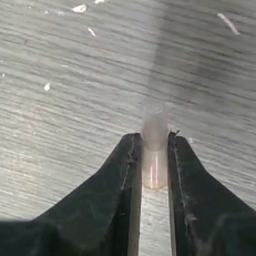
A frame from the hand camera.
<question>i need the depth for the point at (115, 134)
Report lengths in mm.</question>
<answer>182 mm</answer>
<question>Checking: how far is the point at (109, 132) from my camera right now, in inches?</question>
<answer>7.1 in</answer>
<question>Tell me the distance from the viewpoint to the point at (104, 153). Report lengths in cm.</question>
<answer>18.9 cm</answer>
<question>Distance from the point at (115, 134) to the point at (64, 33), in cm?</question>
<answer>4.7 cm</answer>
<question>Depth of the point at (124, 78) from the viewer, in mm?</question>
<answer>164 mm</answer>
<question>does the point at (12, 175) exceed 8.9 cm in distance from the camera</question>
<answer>yes</answer>
